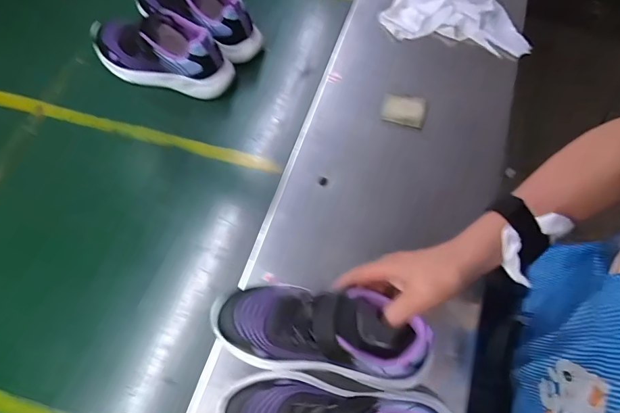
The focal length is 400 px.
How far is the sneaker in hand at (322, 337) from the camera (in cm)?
38.7
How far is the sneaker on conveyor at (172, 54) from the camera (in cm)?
57.9
